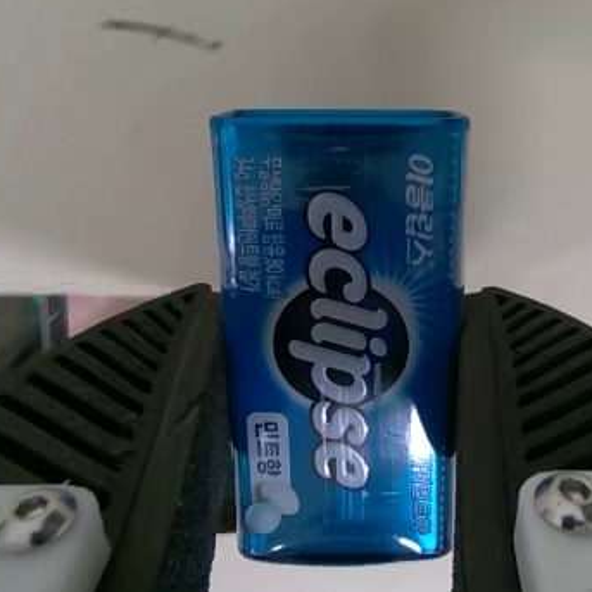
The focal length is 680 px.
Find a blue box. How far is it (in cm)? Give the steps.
Location: (340, 201)
Opposite edges: (339, 111), (339, 561)
Size in the image = 561 - 111 = 450 px
Actual size ≈ 7.5 cm
Depth = focal length · actual size / size in the image = 680 · 7.5 / 450 = 11.3 cm
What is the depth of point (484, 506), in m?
0.076
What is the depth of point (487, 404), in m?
0.093
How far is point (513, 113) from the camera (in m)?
0.141
